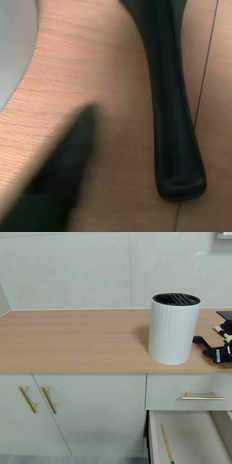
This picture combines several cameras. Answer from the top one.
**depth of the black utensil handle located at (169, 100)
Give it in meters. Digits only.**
0.127

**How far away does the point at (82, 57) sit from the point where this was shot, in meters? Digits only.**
0.155

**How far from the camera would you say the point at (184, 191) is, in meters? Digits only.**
0.114

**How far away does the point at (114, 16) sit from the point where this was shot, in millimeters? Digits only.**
161

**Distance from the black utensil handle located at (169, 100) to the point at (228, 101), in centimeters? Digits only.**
3.5

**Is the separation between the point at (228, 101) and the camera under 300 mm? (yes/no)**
Yes

